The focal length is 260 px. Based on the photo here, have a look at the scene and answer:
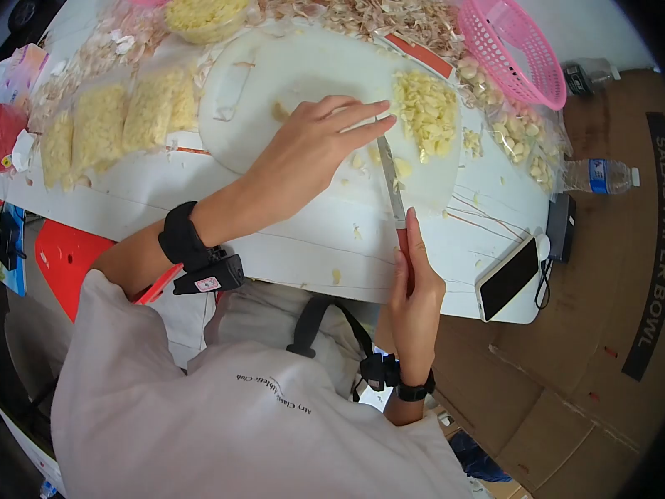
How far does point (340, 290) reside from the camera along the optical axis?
0.942 feet

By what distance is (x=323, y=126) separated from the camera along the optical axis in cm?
18.7

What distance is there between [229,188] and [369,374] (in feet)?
0.879

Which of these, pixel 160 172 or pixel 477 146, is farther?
pixel 477 146

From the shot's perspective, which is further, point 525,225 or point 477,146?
point 525,225

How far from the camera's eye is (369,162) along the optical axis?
0.267m

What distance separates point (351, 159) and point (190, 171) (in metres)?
0.172

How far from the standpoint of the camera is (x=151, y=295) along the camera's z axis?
19.3 cm

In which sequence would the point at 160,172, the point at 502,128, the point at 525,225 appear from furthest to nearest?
the point at 525,225
the point at 502,128
the point at 160,172

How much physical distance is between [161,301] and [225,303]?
0.795 m

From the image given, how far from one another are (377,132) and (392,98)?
108 mm

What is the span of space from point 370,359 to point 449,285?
0.484 feet

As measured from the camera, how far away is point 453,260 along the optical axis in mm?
320

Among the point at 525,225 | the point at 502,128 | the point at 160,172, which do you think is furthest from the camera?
the point at 525,225

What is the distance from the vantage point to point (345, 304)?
43.7 cm

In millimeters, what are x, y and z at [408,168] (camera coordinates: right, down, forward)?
(89, -94, 278)

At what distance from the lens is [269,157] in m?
0.191

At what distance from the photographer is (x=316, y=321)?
1.153ft

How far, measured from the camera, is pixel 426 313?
0.237 metres

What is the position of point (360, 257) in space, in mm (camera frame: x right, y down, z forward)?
(32, 9, 287)

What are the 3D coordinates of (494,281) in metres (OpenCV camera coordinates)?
(0.250, 0.048, 0.333)

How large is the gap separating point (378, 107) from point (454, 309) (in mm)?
302
